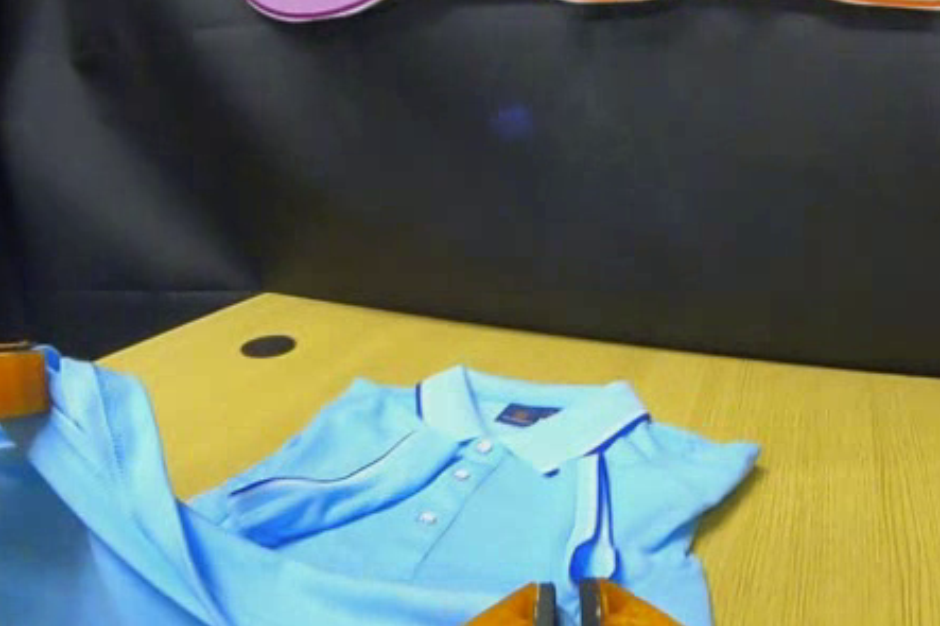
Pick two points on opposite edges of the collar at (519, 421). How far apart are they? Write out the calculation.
True size ≈ 14.4 cm
Edges: (421, 412), (621, 431)
Size in pixels = √((621 - 421)² + (431 - 412)²) = 201 px
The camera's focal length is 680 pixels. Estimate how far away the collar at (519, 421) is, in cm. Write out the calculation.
Depth = focal length × true size / size in pixels = 680 × 14.4 / 201 = 48.7 cm
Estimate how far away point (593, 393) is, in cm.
51.3
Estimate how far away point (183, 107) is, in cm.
64.7
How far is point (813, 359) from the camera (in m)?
0.581
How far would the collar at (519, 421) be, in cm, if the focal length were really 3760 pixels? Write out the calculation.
Depth = focal length × true size / size in pixels = 3760 × 14.4 / 201 = 269.4 cm
